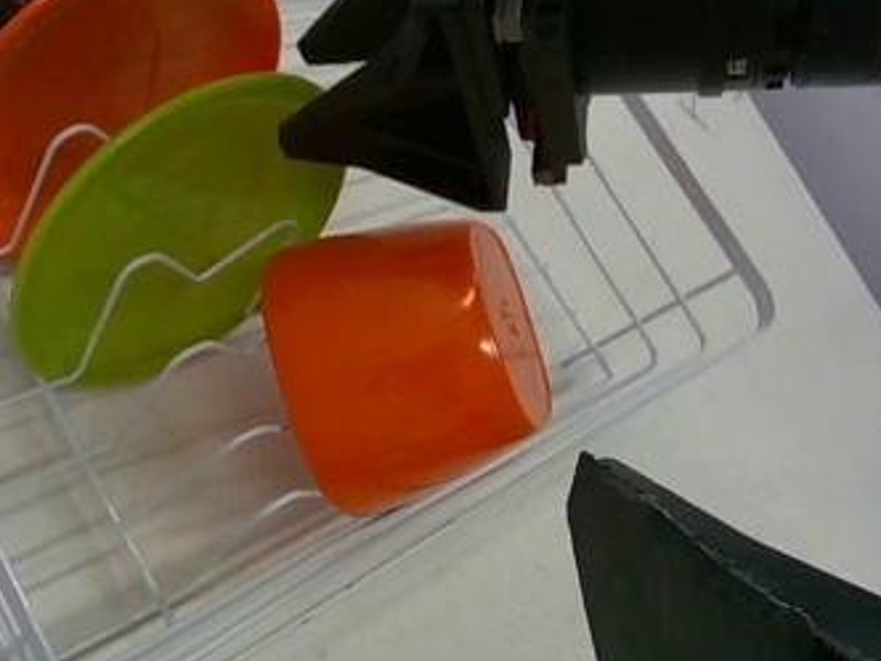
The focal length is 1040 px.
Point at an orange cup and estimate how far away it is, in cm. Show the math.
Position in the image: (407, 349)
Opposite edges: (368, 233), (445, 481)
Span in the image = sqrt((445 - 368)^2 + (481 - 233)^2) = 260 px
True span: about 9.4 cm
Depth = focal length * true span / span in the image = 1040 * 9.4 / 260 = 37.6 cm
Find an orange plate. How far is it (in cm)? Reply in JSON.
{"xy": [152, 22], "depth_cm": 37.4}
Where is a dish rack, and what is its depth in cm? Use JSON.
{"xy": [157, 534], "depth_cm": 41.4}
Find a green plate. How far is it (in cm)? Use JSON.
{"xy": [195, 181], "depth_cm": 35.7}
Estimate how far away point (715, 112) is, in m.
0.799
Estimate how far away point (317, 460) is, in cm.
36.7
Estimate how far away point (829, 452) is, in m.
0.681
